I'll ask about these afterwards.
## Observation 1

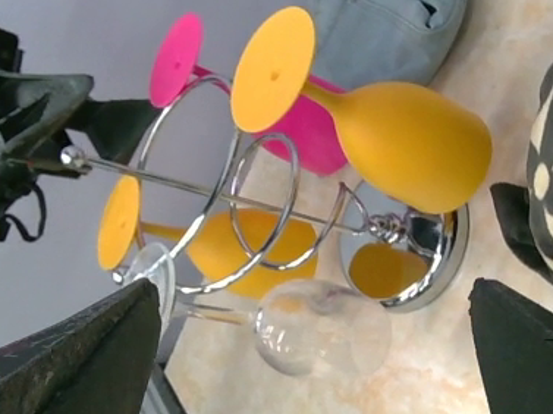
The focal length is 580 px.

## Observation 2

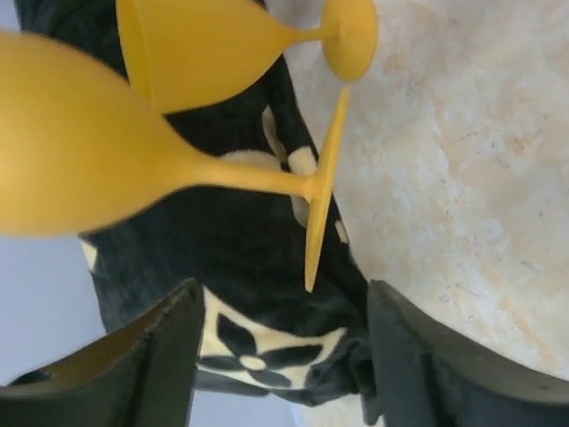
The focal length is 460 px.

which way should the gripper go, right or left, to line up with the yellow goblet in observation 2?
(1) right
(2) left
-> (2)
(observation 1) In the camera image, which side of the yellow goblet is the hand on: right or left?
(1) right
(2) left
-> (2)
